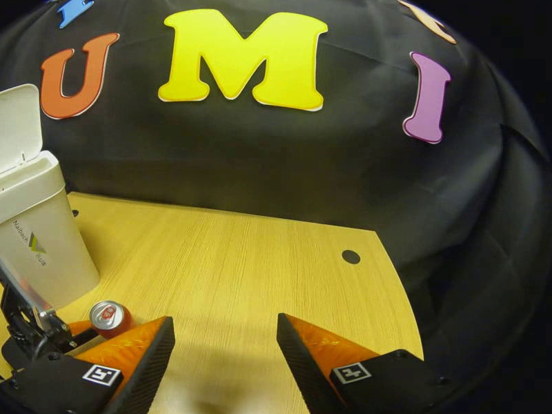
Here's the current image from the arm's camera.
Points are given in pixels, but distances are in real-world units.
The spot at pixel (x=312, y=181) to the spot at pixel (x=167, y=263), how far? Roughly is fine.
Approx. 0.42m.
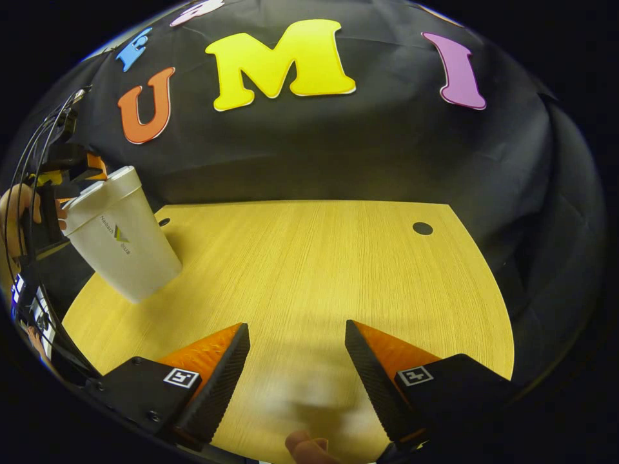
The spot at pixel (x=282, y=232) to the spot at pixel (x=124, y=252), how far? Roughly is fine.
Approx. 0.39m.
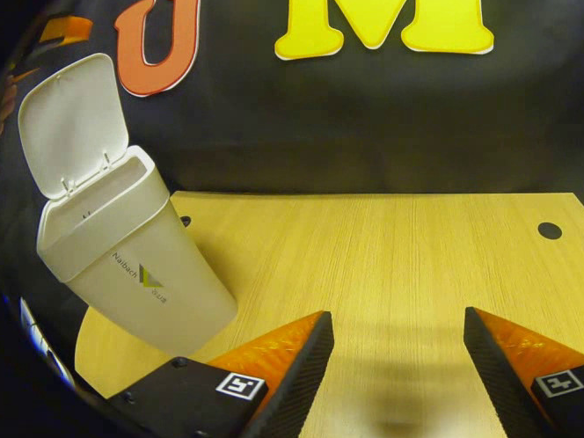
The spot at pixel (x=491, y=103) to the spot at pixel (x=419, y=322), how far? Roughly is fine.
Approx. 0.43m.
